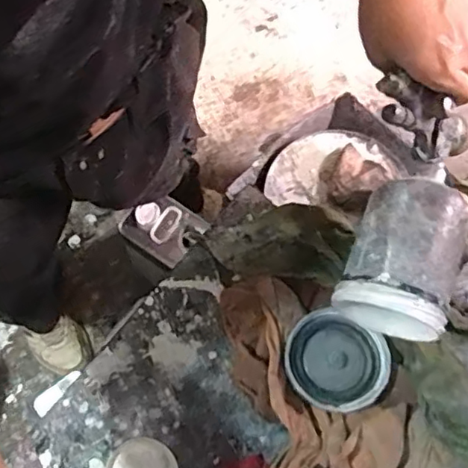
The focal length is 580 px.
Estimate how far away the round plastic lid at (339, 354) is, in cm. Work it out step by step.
Edges: (284, 360), (393, 360)
True span ≈ 10.8 cm
Span in pixels = 393 - 284 = 109 px
Depth = focal length × true span / span in pixels = 580 × 10.8 / 109 = 57.5 cm
